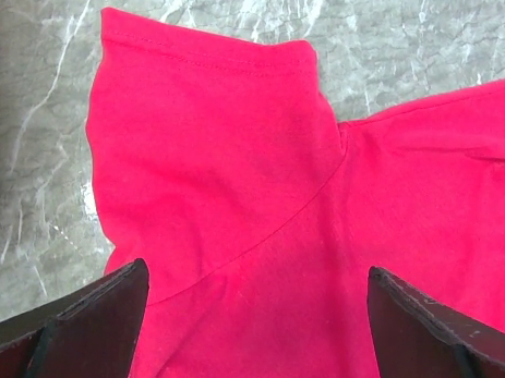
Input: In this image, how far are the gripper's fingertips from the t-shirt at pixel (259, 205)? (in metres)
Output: 0.137 m
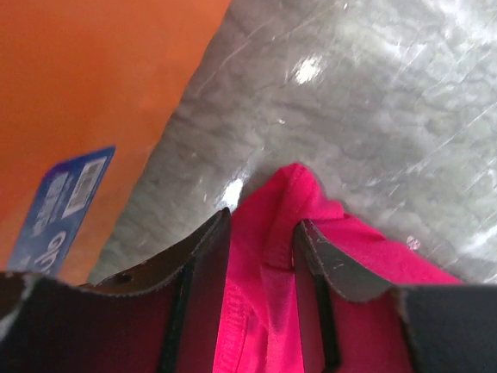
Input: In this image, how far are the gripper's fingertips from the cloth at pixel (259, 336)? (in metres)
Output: 0.066 m
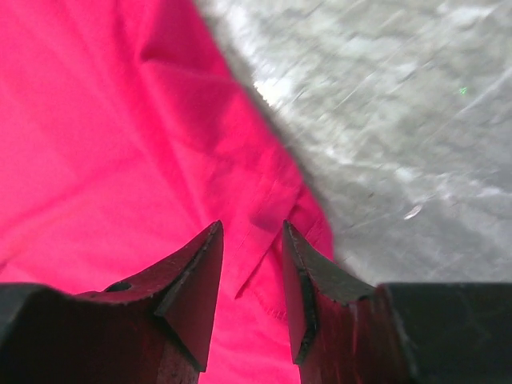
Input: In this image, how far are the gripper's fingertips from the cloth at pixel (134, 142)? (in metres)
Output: 0.091 m
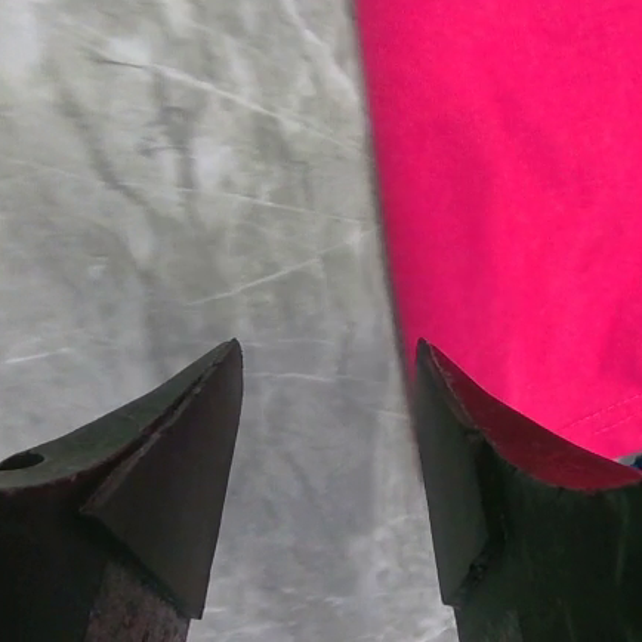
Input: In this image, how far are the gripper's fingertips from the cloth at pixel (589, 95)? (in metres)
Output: 0.099 m
